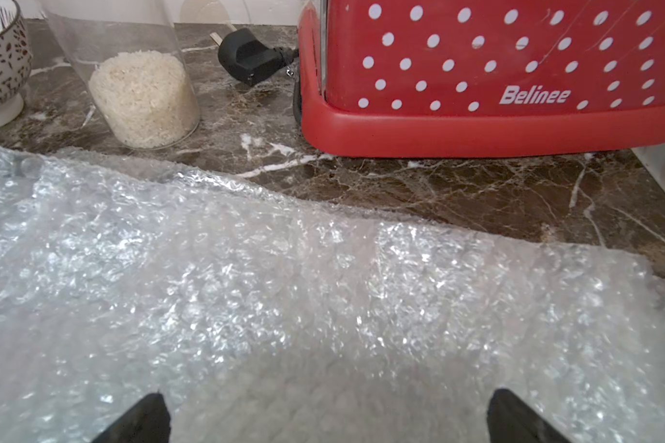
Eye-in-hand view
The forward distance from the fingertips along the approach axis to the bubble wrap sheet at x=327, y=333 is 3.3 cm.
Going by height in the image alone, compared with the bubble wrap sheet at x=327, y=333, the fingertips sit lower.
